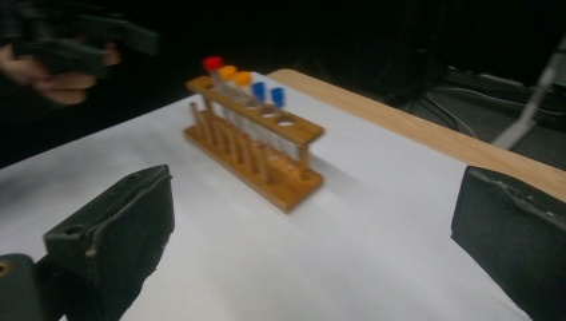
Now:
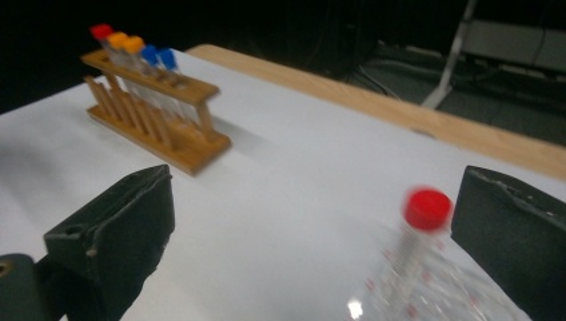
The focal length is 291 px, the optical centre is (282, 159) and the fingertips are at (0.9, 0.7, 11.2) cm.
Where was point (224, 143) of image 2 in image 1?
[317, 181]
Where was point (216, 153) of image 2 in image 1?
[310, 191]
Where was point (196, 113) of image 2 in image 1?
[296, 150]
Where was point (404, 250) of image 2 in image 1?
out of view
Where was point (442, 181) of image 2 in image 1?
out of view
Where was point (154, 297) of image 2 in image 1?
out of view
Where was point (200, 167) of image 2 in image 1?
[295, 205]
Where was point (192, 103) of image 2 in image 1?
[294, 141]
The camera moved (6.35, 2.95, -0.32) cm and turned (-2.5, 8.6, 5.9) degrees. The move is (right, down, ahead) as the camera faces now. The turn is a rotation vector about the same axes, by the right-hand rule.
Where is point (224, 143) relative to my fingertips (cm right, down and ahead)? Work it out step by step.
Match in image 1: (317, 181)
Lens distortion: small
Corrected for the turn = (317, 181) rotated by (2.5, -8.6, -5.9) degrees = (275, 167)
Disparity in x = 275 − 224 = 51 px
Pixels from centre = 275 − 282 = -7 px
Depth = (focal length × move right − pixels from centre × move ahead) / disparity = (291 × 6.35 − (-7) × (-0.32)) / 51 = (1847.85 − 2.24) / 51 = 1845.61 / 51 = 36.2 cm
Right of the camera = (x − centre x) × depth / focal length = (224 − 282) × 36.2 / 291 = -7.2 cm
Down from the camera = (y − centre y) × depth / focal length = (143 − 159) × 36.2 / 291 = -2.0 cm
Offset = (right, down, depth) − fingertips = (-7.2, -2.0, 36.2) − (0.9, 0.7, 11.2) = (-8.1, -2.7, 25.0) cm
Would the fingertips close on that exact spot? no
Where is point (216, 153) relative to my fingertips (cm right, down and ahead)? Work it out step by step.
Match in image 1: (310, 191)
Lens distortion: small
Corrected for the turn = (310, 191) rotated by (2.5, -8.6, -5.9) degrees = (269, 177)
Disparity in x = 269 − 216 = 53 px
Pixels from centre = 269 − 282 = -13 px
Depth = (focal length × move right − pixels from centre × move ahead) / disparity = (291 × 6.35 − (-13) × (-0.32)) / 53 = (1847.85 − 4.16) / 53 = 1843.69 / 53 = 34.8 cm
Right of the camera = (x − centre x) × depth / focal length = (216 − 282) × 34.8 / 291 = -7.9 cm
Down from the camera = (y − centre y) × depth / focal length = (153 − 159) × 34.8 / 291 = -0.7 cm
Offset = (right, down, depth) − fingertips = (-7.9, -0.7, 34.8) − (0.9, 0.7, 11.2) = (-8.8, -1.4, 23.6) cm
Would the fingertips close on that exact spot? no
